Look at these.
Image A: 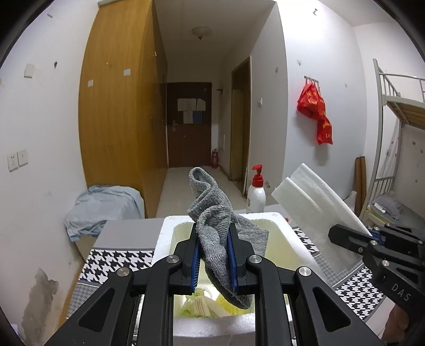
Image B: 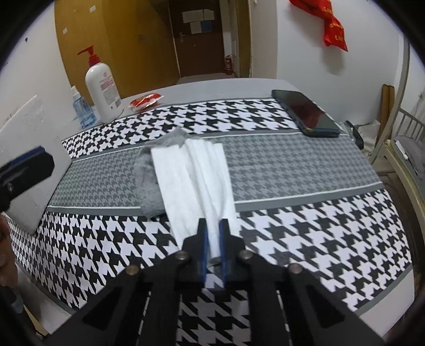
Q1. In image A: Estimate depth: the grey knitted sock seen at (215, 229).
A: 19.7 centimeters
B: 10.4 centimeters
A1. B

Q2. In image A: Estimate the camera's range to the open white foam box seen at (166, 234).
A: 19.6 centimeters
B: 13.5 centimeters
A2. A

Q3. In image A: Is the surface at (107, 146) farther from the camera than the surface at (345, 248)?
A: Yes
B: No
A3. A

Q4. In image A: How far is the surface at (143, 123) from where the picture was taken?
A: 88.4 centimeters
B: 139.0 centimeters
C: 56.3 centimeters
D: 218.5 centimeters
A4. B

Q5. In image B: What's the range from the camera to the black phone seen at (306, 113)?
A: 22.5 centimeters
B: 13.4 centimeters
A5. A

